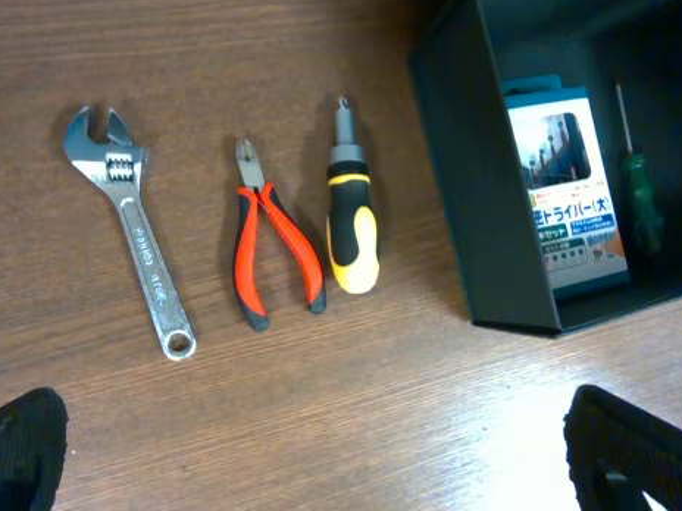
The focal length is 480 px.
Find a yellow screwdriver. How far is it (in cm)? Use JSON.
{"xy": [350, 223], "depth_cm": 26.9}
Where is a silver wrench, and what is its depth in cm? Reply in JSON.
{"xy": [112, 163], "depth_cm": 26.1}
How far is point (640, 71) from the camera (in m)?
0.353
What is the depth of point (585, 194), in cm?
30.7
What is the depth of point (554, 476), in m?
0.314
